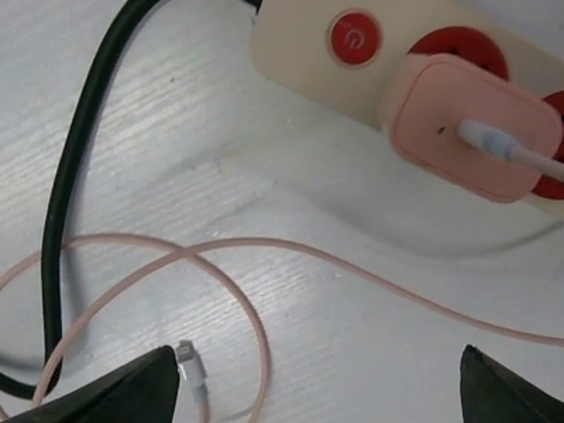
If a tool sweeps the cream power strip located at 339,23 rightward in the camera image, does the cream power strip located at 339,23 get closer to the pink plug located at 434,92?
[A] no
[B] yes
Answer: [B] yes
In top-left-origin pixel coordinates, is the y of the pink plug located at 434,92 minus the y of the cream power strip located at 339,23 negative or positive?
[A] positive
[B] negative
Answer: [A] positive
If the robot pushed the pink plug located at 434,92 sideways toward the cream power strip located at 339,23, would it push to the left or right, as seen by the camera?
[A] left
[B] right
Answer: [A] left
Which side of the photo, bottom or top, should a crop start from so that the pink plug located at 434,92 disappears before the cream power strip located at 339,23?
[A] bottom
[B] top
Answer: [A] bottom
